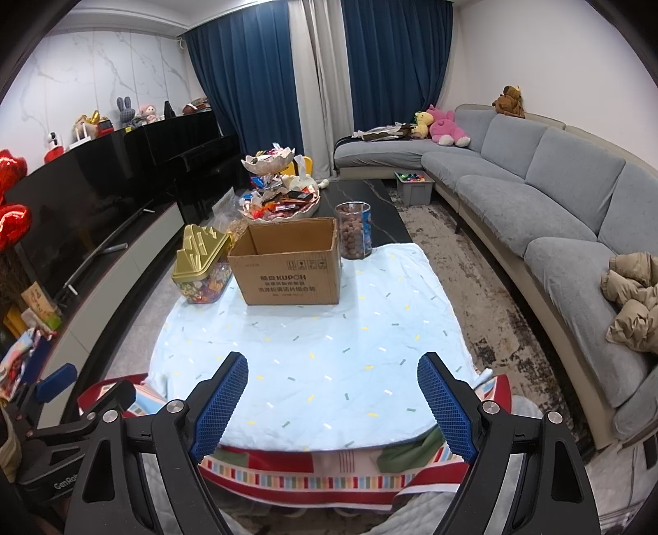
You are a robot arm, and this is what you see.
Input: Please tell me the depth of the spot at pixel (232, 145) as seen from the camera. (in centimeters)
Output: 238.0cm
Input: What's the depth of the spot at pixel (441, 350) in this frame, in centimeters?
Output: 45.6cm
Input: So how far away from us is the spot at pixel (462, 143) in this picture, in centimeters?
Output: 190.3cm
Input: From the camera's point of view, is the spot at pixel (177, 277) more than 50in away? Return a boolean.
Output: false
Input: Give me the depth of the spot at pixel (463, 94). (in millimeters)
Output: 2090mm
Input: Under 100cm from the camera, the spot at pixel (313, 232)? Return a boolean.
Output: true
